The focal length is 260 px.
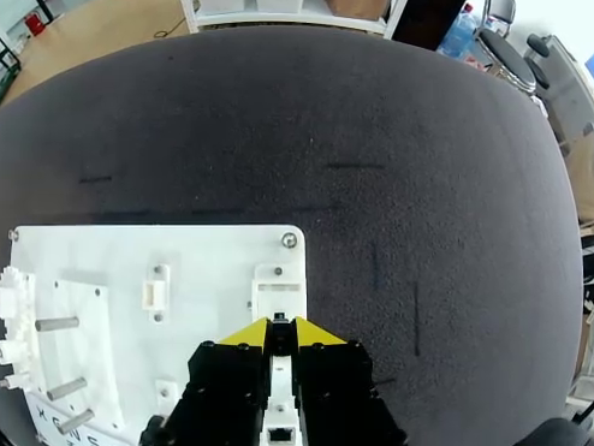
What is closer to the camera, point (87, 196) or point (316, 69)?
point (87, 196)

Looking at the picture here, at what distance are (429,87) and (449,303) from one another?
8.45 inches

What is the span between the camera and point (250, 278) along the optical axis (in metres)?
0.150

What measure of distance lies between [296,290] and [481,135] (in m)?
0.251

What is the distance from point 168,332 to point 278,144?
152mm

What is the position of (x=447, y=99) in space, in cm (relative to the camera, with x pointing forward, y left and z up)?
(21.5, -16.2, 13.4)

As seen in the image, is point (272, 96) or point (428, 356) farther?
point (272, 96)

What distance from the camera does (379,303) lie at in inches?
6.36

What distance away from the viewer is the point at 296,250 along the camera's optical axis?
0.512ft

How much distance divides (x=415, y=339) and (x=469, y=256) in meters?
0.083

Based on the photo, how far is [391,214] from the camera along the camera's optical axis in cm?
17.7

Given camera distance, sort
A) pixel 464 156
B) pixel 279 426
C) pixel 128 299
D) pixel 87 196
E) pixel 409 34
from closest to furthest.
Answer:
pixel 279 426 → pixel 128 299 → pixel 87 196 → pixel 464 156 → pixel 409 34

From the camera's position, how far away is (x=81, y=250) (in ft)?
0.467

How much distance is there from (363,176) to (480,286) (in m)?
0.139

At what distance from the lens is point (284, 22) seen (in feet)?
3.461

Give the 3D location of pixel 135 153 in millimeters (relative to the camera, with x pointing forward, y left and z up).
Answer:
(173, 132, 58)

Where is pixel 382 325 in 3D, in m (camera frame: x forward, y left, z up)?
(0.158, -0.059, -0.070)

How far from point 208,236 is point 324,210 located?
0.257ft

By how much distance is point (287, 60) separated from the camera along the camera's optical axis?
0.206 meters

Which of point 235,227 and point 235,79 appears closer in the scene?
point 235,227

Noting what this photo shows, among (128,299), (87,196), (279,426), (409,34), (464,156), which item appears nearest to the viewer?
(279,426)

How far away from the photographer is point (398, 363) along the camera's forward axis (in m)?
0.152

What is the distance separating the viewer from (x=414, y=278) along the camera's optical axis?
0.168m
